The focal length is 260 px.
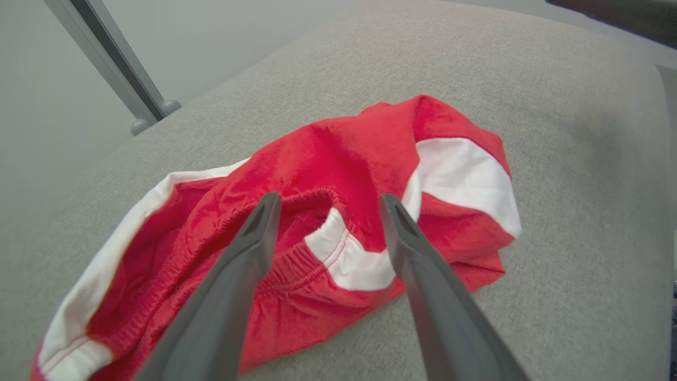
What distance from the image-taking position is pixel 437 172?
0.14m

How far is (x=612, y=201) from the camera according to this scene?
0.18m

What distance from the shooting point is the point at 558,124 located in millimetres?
231

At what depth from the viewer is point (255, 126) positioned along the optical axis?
0.856ft

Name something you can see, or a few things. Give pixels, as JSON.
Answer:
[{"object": "elastic waistband", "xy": [317, 243]}]

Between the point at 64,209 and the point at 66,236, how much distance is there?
0.146 feet

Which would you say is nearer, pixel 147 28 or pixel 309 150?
pixel 309 150

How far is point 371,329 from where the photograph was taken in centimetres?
14.2

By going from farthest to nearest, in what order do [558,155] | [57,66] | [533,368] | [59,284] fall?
1. [57,66]
2. [558,155]
3. [59,284]
4. [533,368]

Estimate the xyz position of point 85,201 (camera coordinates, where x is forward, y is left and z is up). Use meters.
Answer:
(0.232, 0.235, -0.017)

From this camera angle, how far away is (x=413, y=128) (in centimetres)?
14.7

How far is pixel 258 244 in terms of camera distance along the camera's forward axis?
0.259ft

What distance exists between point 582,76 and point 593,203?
182 millimetres

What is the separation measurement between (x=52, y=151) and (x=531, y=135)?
70.7cm

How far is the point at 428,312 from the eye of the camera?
6.3cm

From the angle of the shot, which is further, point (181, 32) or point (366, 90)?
point (181, 32)

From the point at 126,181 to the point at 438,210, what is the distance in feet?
0.90

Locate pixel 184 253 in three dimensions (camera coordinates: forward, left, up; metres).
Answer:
(0.148, 0.088, -0.041)
